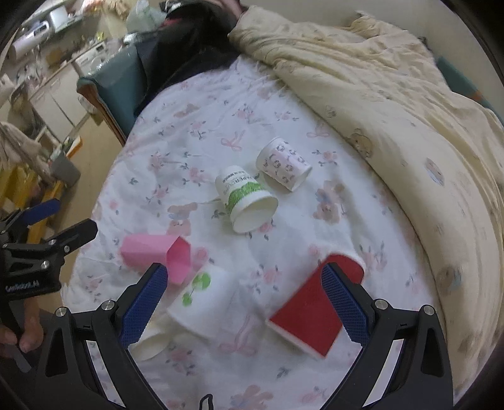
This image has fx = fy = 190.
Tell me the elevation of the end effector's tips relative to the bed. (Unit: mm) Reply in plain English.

The tips are 139mm up.

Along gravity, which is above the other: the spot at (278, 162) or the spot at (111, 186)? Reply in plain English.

It's the spot at (278, 162).

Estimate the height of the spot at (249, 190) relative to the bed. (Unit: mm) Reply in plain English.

Its height is 57mm.

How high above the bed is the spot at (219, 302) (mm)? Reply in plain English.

It's 46mm up.

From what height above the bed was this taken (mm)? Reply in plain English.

It's 271mm up.

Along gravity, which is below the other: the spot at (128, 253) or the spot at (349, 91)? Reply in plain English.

The spot at (128, 253) is lower.

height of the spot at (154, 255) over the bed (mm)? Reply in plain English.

Its height is 58mm.

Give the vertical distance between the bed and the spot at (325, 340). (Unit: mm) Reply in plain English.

It's 74mm up.

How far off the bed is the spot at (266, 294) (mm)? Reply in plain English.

It's 0mm up.

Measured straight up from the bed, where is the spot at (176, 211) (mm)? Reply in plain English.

Its height is 0mm.

